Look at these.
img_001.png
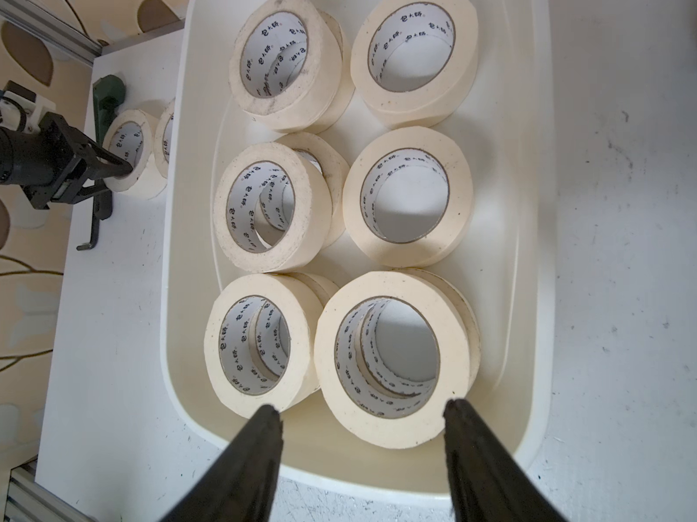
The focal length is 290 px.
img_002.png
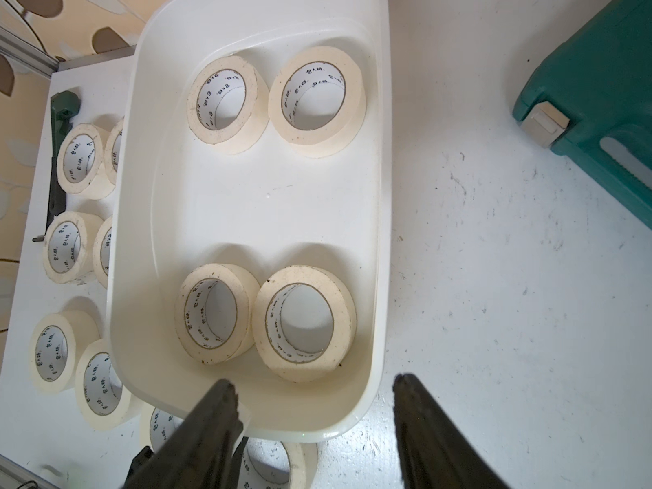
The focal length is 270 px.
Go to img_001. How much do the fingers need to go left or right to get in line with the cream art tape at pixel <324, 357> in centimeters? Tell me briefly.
Close to 2.6 cm to the left.

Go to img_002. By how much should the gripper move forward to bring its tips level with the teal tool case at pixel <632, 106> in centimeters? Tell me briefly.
Approx. 17.8 cm.

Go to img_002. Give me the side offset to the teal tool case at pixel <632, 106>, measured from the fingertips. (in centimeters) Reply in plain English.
For the teal tool case at pixel <632, 106>: 25.6 cm to the right.

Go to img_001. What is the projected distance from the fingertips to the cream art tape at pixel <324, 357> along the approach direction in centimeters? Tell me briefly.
Roughly 11.3 cm.

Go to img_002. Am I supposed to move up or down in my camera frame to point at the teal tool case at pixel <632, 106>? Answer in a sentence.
Move the hand up.

